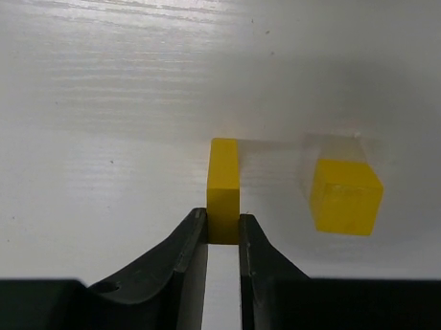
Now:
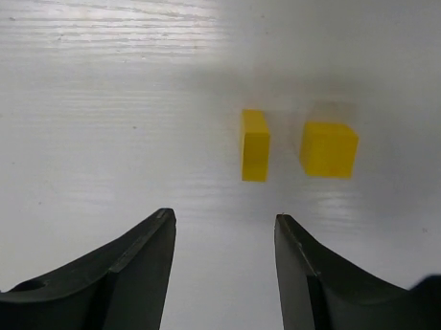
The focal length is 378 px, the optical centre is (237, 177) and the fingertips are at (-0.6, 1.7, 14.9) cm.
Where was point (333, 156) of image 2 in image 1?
[351, 210]
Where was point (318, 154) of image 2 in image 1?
[332, 205]
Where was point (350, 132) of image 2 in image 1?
[373, 180]
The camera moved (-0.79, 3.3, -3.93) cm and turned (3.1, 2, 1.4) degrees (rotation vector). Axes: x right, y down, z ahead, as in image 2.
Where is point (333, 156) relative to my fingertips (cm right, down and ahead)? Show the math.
Same point in image 1: (351, 210)
Lens distortion: small
Corrected for the turn = (351, 210) rotated by (-3.1, -2, -1.4) degrees = (338, 228)
Shift in y = 228 - 156 = 72 px
Pixels from centre = 228 - 177 = 51 px
Depth = (focal length * move down - pixels from centre * move ahead) / shift = (378 * 3.3 - 51 * (-3.93)) / 72 = (1247.4 - (-200.43)) / 72 = 1447.83 / 72 = 20.1 cm
Right of the camera = (x - centre x) * depth / focal length = (333 - 237) * 20.1 / 378 = 5.1 cm
Down from the camera = (y - centre y) * depth / focal length = (156 - 177) * 20.1 / 378 = -1.1 cm
From the fingertips = (right, down, depth) - fingertips = (5.1, -1.1, 20.1) - (-0.6, 1.7, 14.9) = (5.7, -2.8, 5.2) cm
If I closed now, would that point be between the fingertips? no
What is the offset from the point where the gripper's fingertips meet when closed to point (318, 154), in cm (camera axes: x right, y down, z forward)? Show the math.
Same point in image 1: (332, 205)
Lens distortion: small
Corrected for the turn = (332, 205) rotated by (-3.1, -2, -1.4) degrees = (319, 223)
Shift in y = 223 - 154 = 69 px
Pixels from centre = 223 - 177 = 46 px
Depth = (focal length * move down - pixels from centre * move ahead) / shift = (378 * 3.3 - 46 * (-3.93)) / 69 = (1247.4 - (-180.78)) / 69 = 1428.18 / 69 = 20.7 cm
Right of the camera = (x - centre x) * depth / focal length = (318 - 237) * 20.7 / 378 = 4.4 cm
Down from the camera = (y - centre y) * depth / focal length = (154 - 177) * 20.7 / 378 = -1.3 cm
From the fingertips = (right, down, depth) - fingertips = (4.4, -1.3, 20.7) - (-0.6, 1.7, 14.9) = (5.0, -3.0, 5.8) cm
If I closed now, would that point be between the fingertips? no
